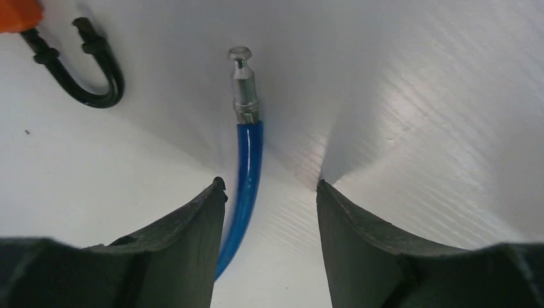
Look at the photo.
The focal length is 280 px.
the orange key fob at pixel column 21, row 15 horizontal side vs hand ... Left
the orange key fob at pixel column 21, row 15 z distance from camera ... 114 mm
